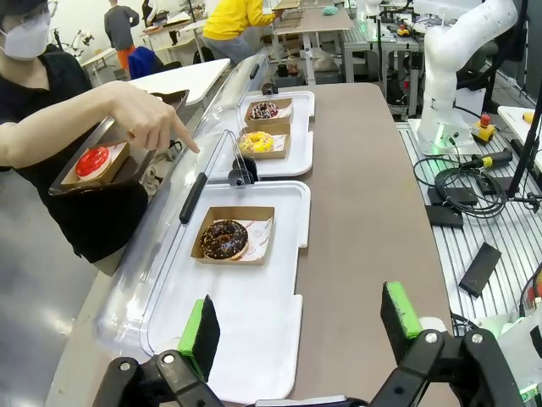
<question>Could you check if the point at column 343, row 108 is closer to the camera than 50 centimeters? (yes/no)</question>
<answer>no</answer>
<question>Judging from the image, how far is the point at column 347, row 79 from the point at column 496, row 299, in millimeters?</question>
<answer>around 2155 millimeters</answer>
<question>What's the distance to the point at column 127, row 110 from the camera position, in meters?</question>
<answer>around 0.381 meters</answer>
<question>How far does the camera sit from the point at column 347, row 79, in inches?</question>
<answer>around 90.2 inches</answer>
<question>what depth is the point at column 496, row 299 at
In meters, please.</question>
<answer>around 0.534 meters</answer>
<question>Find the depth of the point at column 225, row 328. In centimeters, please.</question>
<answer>around 46.5 centimeters</answer>
